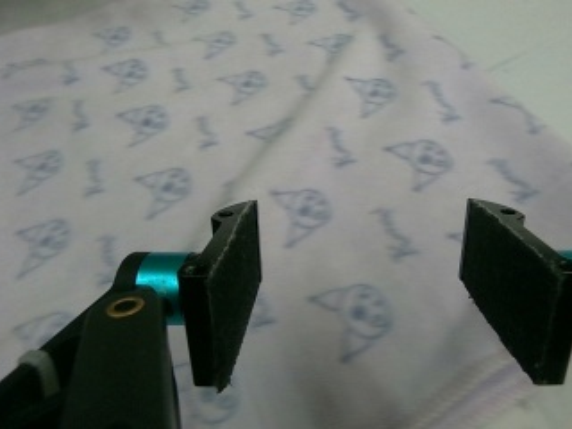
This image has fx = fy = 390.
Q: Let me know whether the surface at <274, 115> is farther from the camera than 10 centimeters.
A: yep
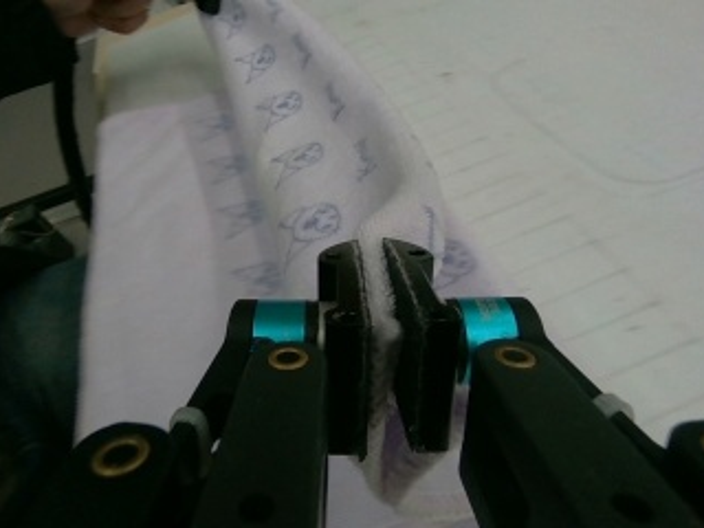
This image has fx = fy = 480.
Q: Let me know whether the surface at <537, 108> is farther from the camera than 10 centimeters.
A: yep
